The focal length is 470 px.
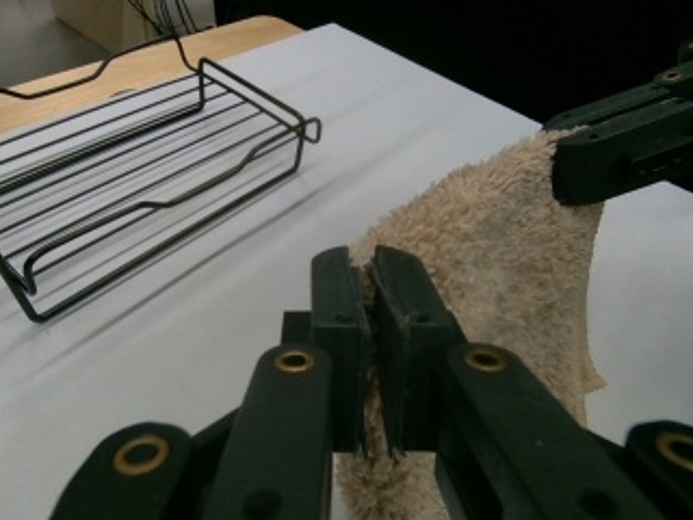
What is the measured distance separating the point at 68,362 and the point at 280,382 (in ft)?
0.655

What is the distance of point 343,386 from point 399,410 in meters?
0.010

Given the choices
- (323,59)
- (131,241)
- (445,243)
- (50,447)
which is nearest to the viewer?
(445,243)

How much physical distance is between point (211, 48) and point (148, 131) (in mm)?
193

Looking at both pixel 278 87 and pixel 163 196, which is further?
pixel 278 87

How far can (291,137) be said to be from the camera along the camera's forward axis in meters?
0.377

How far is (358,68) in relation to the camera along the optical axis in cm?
47.7

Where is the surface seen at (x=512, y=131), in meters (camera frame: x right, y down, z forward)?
(0.150, -0.118, 0.438)

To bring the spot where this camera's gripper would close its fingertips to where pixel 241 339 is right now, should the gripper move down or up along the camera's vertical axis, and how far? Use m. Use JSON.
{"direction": "down", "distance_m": 0.034}

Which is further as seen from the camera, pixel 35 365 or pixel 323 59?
pixel 323 59

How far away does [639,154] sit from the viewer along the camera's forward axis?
14.6cm

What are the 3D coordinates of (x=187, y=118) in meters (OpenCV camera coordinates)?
(-0.129, -0.115, 0.371)

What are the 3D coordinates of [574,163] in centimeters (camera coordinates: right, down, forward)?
(6.9, -2.9, 14.8)

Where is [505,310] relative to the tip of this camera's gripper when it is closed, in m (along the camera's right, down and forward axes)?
(0.049, 0.009, 0.040)

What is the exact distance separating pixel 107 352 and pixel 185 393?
0.046 m

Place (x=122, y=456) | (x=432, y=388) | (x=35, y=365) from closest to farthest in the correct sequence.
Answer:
(x=122, y=456)
(x=432, y=388)
(x=35, y=365)

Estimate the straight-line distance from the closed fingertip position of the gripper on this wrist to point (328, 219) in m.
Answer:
0.208

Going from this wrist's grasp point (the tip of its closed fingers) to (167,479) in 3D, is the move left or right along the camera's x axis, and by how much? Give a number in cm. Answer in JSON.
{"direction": "left", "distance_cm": 2.2}

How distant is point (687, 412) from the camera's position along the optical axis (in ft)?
0.858

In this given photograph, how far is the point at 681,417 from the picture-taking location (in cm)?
25.9

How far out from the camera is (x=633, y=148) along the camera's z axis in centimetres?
14.6

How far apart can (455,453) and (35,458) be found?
195 millimetres

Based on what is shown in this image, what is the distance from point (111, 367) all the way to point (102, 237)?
9.0 centimetres

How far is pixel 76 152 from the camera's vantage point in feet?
1.041

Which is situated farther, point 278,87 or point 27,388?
point 278,87

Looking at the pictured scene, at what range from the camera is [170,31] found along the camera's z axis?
160.6 centimetres

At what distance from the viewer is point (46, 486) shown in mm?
182
